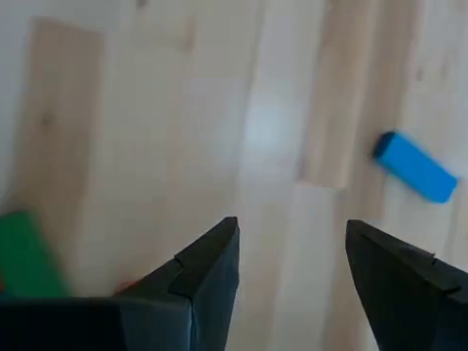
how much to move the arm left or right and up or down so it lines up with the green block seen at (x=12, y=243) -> Left: 14.8 centimetres / down: 3.8 centimetres
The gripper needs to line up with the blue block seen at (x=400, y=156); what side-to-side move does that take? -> Right: 9.5 centimetres
